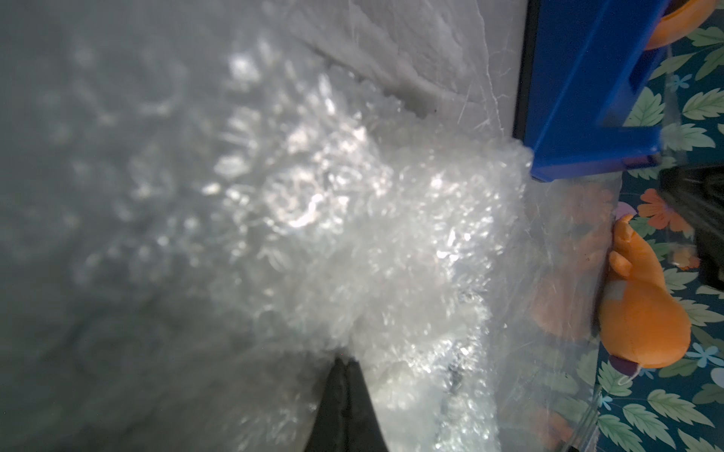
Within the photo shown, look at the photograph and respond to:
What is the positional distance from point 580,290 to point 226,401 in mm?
447

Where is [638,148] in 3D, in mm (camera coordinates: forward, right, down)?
(138, 155, -40)

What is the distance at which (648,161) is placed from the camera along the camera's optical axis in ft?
0.479

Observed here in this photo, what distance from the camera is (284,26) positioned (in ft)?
0.249

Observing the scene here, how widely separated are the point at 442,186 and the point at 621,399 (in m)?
0.757

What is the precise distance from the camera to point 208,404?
0.246 feet

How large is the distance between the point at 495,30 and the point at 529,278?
7.32 inches

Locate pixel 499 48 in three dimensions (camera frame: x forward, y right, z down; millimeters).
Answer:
(155, 89, -102)

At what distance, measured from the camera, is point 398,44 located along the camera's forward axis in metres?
0.104

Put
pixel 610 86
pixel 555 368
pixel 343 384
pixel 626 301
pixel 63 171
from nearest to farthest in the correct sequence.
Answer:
1. pixel 63 171
2. pixel 343 384
3. pixel 610 86
4. pixel 555 368
5. pixel 626 301

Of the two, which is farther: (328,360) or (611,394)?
(611,394)

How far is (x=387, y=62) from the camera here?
0.101 metres

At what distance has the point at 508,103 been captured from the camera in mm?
168

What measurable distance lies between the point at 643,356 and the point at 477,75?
0.516 metres

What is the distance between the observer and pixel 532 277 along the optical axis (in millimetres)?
229

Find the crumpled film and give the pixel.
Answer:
(353, 219)

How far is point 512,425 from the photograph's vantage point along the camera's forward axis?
233mm

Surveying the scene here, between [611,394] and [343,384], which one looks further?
[611,394]
